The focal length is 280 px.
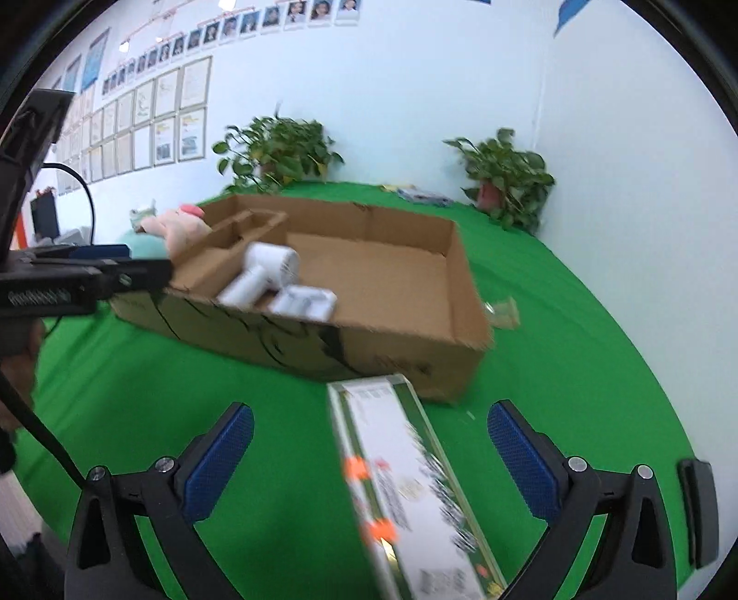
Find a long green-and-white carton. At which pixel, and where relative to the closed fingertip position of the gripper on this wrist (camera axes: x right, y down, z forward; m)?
[406, 476], offset (0.020, 0.063, 0.029)

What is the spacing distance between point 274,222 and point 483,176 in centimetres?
103.1

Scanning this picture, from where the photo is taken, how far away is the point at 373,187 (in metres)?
1.32

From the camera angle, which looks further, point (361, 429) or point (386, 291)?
point (386, 291)

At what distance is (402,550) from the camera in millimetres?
118

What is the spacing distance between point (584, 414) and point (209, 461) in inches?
14.15

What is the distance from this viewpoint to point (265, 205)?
536mm

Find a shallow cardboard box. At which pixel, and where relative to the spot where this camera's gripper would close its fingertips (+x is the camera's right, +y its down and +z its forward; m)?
(406, 342), offset (0.025, -0.017, 0.086)

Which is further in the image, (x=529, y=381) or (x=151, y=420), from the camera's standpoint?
(x=529, y=381)

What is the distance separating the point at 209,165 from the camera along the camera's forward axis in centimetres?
138.1

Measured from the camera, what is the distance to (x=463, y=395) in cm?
26.9

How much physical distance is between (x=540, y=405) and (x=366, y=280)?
300 millimetres

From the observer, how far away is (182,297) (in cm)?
22.5

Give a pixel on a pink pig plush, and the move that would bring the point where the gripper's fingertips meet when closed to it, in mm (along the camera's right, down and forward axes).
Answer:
(178,222), offset (-276, -170, 191)

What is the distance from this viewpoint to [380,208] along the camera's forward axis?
52.8 centimetres

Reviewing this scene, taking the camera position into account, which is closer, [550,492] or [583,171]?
[550,492]

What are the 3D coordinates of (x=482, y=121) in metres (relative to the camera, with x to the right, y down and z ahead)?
(0.559, -0.991, 1.125)

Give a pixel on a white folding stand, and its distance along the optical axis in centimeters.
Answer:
(305, 303), 33.1 centimeters

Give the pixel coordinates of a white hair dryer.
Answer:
(258, 277)

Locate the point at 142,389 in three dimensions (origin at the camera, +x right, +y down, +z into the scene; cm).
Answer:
(-22.4, 7.1, 20.4)

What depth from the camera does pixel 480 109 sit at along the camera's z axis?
1086mm

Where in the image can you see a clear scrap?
(503, 314)

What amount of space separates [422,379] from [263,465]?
148 mm
